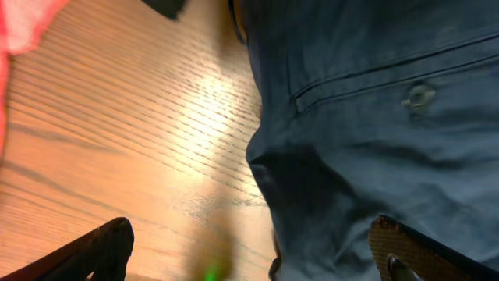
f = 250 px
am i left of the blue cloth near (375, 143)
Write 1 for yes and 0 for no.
1
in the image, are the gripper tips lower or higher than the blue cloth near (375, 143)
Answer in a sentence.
The gripper tips are lower in the image.
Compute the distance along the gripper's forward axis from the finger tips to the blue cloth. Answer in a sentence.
The approach depth from the fingertips to the blue cloth is about 3.4 in.
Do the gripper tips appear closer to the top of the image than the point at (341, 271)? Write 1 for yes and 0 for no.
1.
